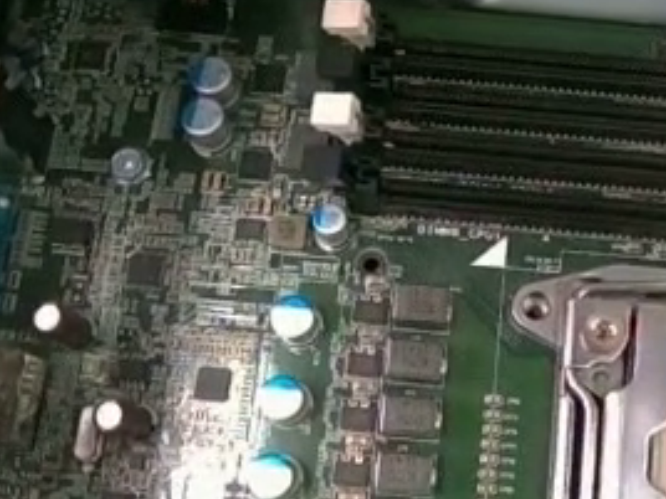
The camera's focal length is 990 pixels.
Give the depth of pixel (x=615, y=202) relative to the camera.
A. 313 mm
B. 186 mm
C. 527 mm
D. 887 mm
B
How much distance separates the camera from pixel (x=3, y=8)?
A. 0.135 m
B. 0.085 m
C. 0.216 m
C
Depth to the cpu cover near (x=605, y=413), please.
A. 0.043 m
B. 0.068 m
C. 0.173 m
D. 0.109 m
C
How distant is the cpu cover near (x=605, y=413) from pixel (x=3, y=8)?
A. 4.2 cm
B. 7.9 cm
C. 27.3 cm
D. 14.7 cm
D
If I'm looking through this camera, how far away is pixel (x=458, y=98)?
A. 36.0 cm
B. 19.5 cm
B
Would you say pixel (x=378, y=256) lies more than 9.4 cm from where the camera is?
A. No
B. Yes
B
